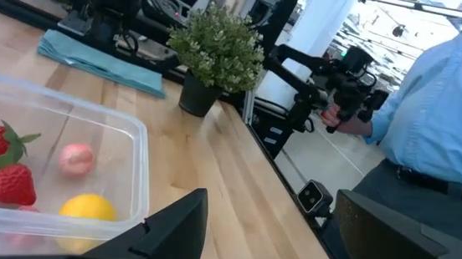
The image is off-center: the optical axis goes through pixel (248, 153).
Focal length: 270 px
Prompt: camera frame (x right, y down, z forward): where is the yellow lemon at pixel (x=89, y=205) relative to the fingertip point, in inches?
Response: (-5.4, 0.9, 4.2)

